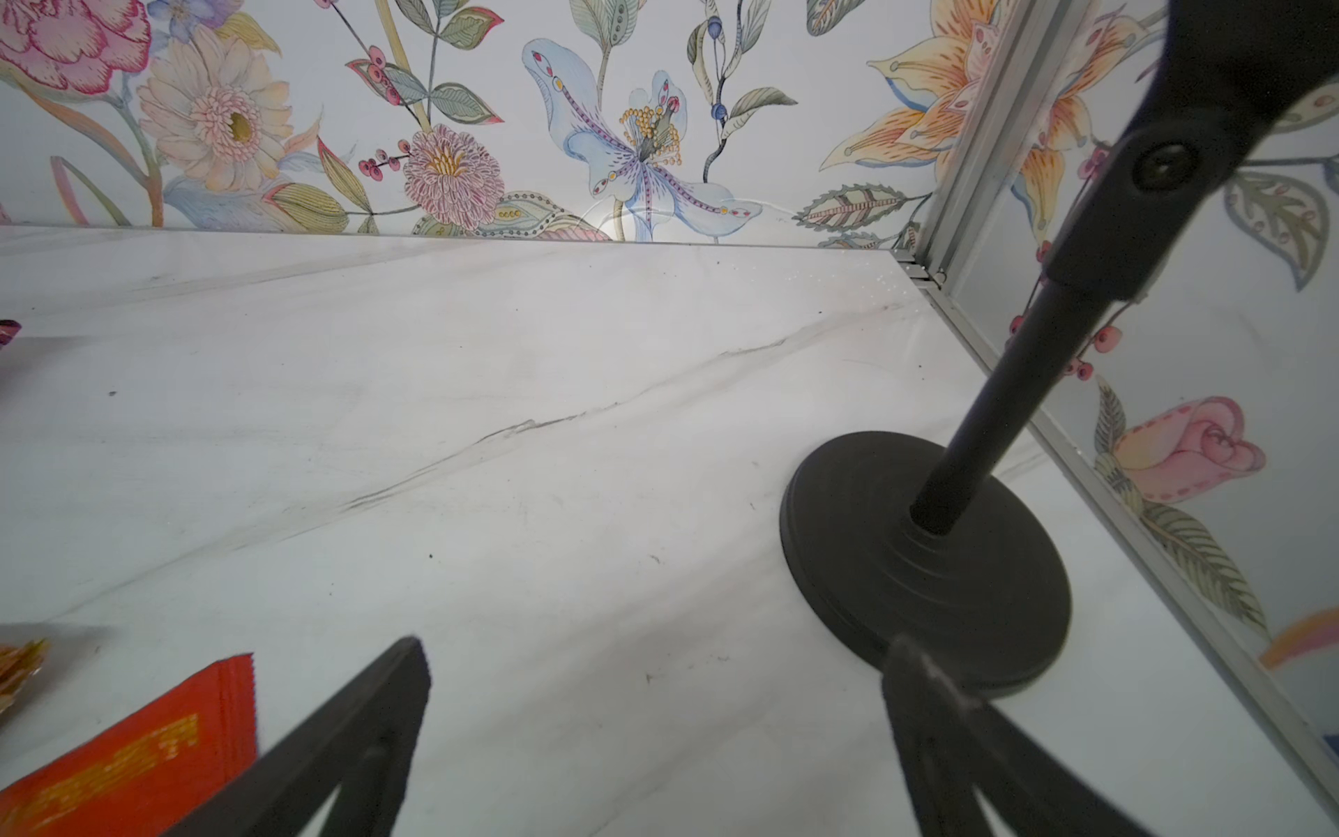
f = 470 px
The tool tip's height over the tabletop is 8.7 centimeters.
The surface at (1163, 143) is 16.1 centimeters above the tabletop.
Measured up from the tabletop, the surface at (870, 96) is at 10.3 centimeters.
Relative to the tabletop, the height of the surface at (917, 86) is 11.2 centimeters.
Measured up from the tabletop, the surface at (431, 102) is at 8.7 centimeters.
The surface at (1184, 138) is 16.2 centimeters above the tabletop.
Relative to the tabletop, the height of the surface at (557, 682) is 0.0 centimeters.
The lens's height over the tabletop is 18.8 centimeters.
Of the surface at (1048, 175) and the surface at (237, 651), the surface at (237, 651) is lower.
